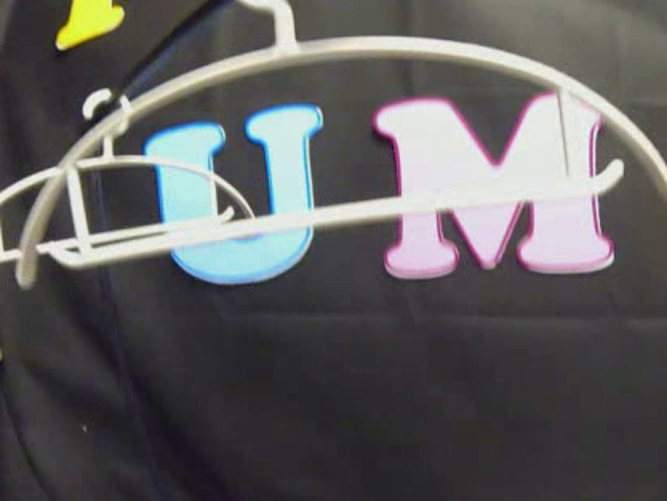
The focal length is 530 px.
1. How far is the point at (463,138) from me, looking through this camera?
74.6 cm
2. The point at (619,460) — depth?
71.7 cm
3. Which lies at the greater depth: the point at (341,479) or the point at (639,442)?
the point at (341,479)
4. What depth would a depth sensor at the camera report for the point at (656,464)?
70.0 cm
